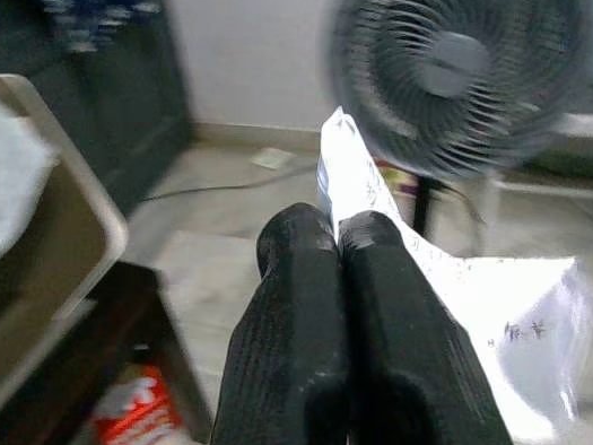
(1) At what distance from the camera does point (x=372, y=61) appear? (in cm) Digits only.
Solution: 46.4
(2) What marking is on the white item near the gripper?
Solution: Small dark writing or symbols
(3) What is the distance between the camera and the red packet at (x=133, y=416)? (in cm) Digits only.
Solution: 77.8
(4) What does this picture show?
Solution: A black gripper holds a crinkly white sheet or wrapper in a room with a dark fan, a pale floor and a tan container at the left.
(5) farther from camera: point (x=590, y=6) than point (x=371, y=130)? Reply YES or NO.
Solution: NO
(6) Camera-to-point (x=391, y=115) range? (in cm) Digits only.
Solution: 48.8
